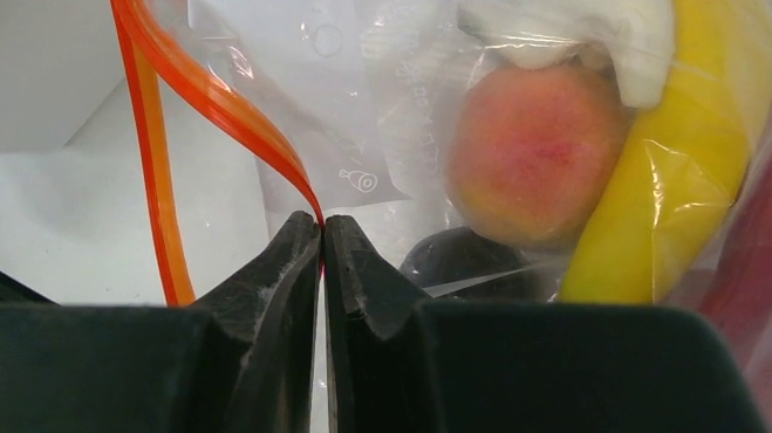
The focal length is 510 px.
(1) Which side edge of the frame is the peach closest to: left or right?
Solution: right
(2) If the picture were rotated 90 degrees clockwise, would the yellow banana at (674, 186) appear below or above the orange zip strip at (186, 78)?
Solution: below
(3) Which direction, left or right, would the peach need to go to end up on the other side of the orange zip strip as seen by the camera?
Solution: left
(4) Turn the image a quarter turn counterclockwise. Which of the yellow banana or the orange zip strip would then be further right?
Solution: the yellow banana
